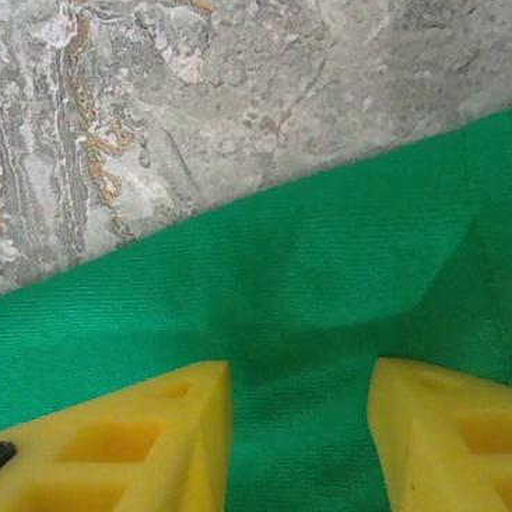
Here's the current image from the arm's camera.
Robot, how far are your fingertips from the green cloth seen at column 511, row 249? Report lengths in centimeters.

Around 4.1 centimetres to the green cloth.

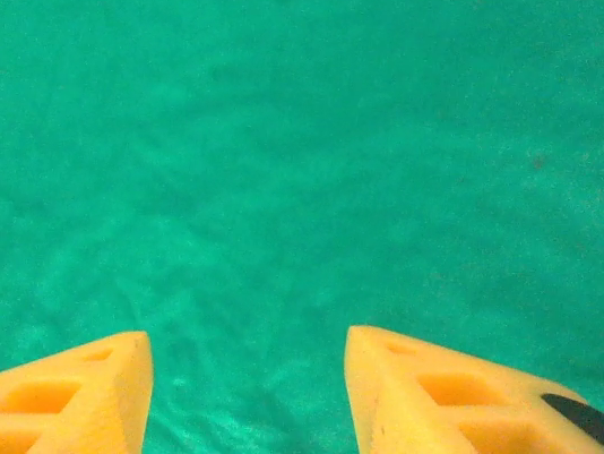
Robot, how far are your fingertips from the green cloth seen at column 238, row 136? Report lengths in centimeters.

Around 16.2 centimetres to the green cloth.

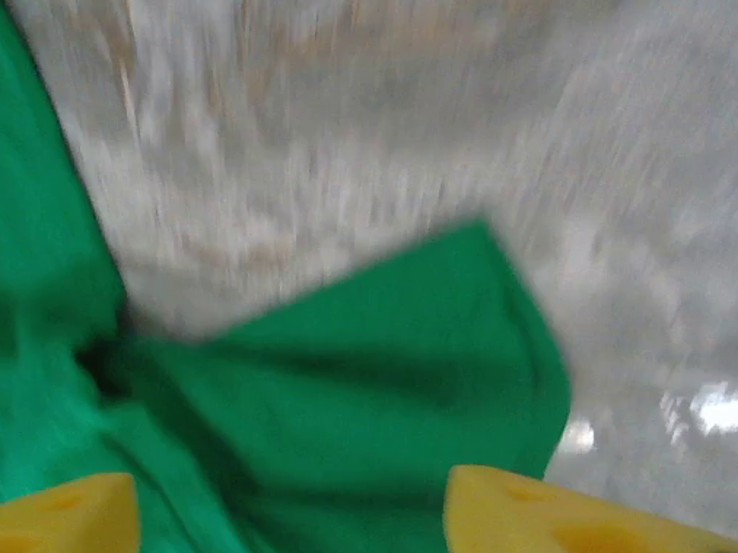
Robot, how far are your fingertips from the green cloth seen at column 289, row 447? Report lengths in centimeters.

Around 7.3 centimetres to the green cloth.

